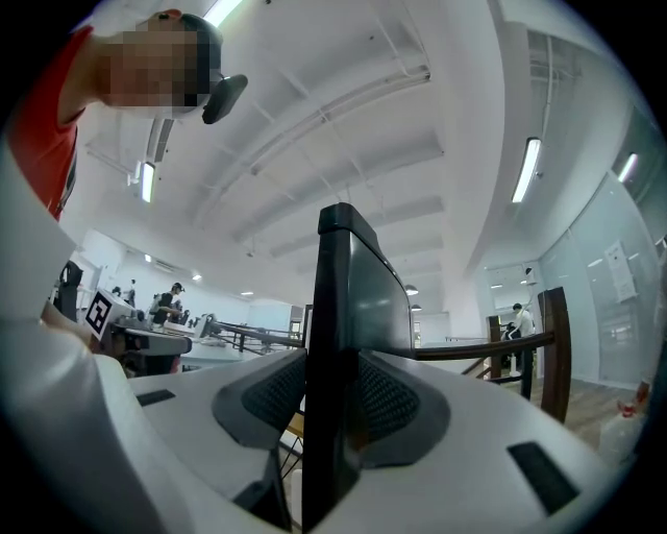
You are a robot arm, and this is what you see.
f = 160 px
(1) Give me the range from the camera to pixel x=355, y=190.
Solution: 3.00 m
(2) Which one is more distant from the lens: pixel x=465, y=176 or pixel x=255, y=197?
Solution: Pixel x=255, y=197
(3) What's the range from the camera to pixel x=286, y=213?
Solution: 3.45 m
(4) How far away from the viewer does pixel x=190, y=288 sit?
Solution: 5.41 m
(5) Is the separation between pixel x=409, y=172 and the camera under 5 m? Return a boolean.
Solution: True
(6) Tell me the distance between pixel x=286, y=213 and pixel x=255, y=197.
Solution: 0.76 m
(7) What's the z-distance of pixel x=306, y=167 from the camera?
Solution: 2.50 m
